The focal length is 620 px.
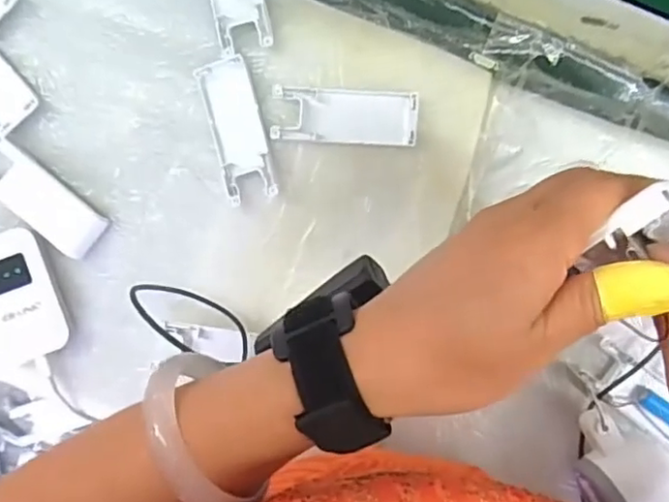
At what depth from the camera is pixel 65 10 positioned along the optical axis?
1.585 feet

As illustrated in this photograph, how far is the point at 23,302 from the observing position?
47.3 cm

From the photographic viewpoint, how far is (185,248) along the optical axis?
47.7 centimetres

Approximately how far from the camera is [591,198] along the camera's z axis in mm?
221

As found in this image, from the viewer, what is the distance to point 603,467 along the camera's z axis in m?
0.431

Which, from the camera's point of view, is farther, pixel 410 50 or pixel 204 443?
pixel 410 50

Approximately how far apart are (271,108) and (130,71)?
115 millimetres

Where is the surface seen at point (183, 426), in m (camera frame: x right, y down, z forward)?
(-0.059, 0.069, 0.246)

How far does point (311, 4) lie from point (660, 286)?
35.3 centimetres

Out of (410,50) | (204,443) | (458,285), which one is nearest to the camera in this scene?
(458,285)

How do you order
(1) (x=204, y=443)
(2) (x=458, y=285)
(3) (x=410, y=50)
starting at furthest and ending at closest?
(3) (x=410, y=50)
(1) (x=204, y=443)
(2) (x=458, y=285)

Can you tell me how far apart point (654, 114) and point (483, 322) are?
0.340 meters

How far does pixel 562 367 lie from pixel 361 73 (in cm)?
26.6

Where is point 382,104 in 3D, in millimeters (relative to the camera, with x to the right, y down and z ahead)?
(35, -107, 454)

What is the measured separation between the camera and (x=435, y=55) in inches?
18.05

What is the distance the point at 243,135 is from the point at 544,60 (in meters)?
0.233

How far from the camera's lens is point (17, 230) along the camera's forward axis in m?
0.477

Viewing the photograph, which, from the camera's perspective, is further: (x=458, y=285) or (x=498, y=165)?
(x=498, y=165)

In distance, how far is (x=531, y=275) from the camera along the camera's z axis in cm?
21.2

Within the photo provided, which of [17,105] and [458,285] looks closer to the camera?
[458,285]

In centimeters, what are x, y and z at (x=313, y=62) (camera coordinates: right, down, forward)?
(-1.6, -14.1, 46.6)

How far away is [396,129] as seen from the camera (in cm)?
45.5

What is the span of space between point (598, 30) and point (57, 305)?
459 mm
